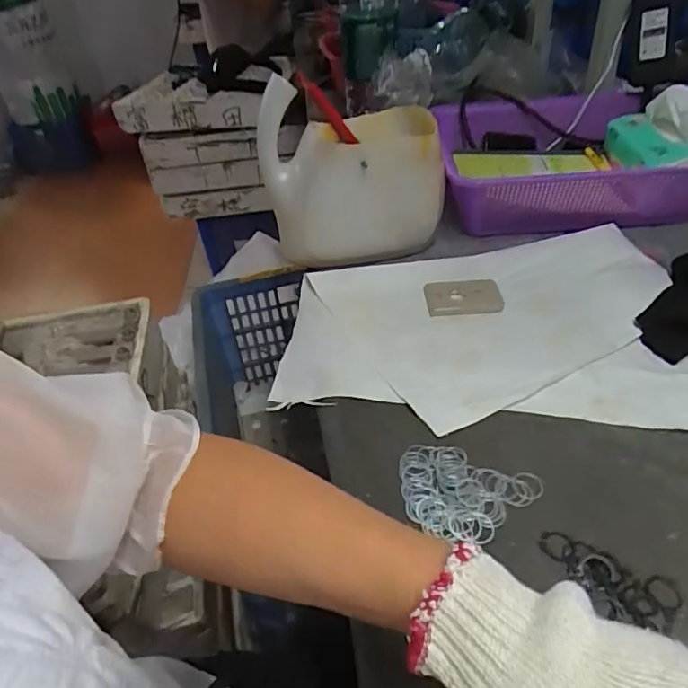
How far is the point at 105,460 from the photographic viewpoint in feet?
0.86

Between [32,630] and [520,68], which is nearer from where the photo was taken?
[32,630]

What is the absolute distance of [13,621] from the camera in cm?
20.2

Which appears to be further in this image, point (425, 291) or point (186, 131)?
point (186, 131)

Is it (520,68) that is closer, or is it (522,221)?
(522,221)

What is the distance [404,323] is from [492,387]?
11.9cm

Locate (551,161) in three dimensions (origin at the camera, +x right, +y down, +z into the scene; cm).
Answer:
(27.6, -24.3, 70.6)

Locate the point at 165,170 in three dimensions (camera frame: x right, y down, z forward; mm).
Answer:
(-534, -520, 1593)

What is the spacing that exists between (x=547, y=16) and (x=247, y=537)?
1009 mm

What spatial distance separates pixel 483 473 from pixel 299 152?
0.38 metres

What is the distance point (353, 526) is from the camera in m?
0.25

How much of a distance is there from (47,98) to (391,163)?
8.181 ft

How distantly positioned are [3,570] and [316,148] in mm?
457

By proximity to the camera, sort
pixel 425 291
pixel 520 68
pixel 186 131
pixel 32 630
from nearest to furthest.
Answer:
1. pixel 32 630
2. pixel 425 291
3. pixel 520 68
4. pixel 186 131

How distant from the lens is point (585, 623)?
19.7 cm

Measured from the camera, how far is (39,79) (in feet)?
7.79

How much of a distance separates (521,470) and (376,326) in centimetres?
20.5

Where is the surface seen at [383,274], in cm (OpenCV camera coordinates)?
(4.4, -7.7, 59.2)

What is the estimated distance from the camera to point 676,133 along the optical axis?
62.7cm

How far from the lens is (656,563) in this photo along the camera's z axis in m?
0.35

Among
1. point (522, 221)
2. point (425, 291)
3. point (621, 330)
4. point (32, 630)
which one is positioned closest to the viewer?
point (32, 630)

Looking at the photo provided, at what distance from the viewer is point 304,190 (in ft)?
1.93

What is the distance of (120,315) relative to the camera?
844mm
